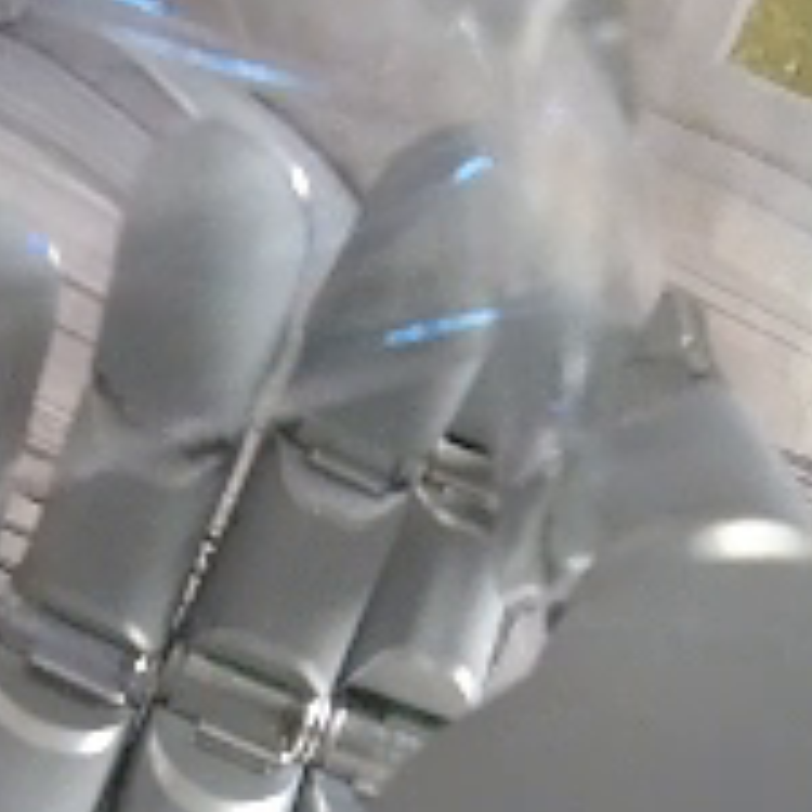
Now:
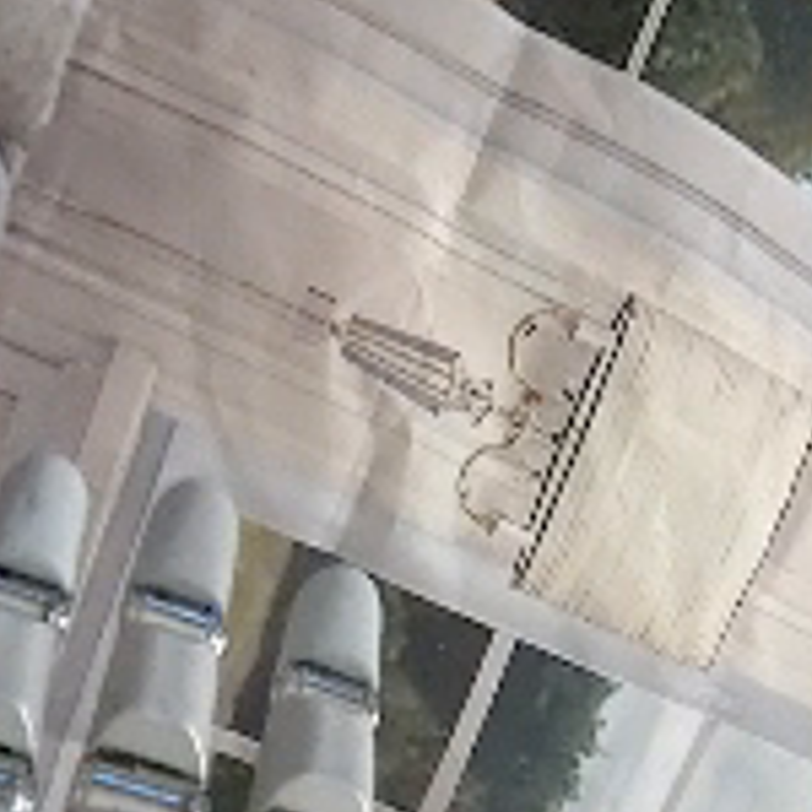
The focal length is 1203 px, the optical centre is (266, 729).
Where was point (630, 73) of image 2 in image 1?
out of view
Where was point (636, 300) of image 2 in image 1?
out of view
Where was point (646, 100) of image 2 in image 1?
out of view
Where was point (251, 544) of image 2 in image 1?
hidden
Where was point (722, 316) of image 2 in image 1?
out of view
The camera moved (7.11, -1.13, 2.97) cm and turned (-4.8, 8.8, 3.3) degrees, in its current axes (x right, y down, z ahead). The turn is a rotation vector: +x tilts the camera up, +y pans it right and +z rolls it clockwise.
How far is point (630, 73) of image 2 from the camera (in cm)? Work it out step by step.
In image 1: out of view, so can't triangulate
Depth by eye ≈ 44.5 cm
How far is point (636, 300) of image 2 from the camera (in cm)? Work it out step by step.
In image 1: out of view, so can't triangulate
Depth by eye ≈ 46.7 cm
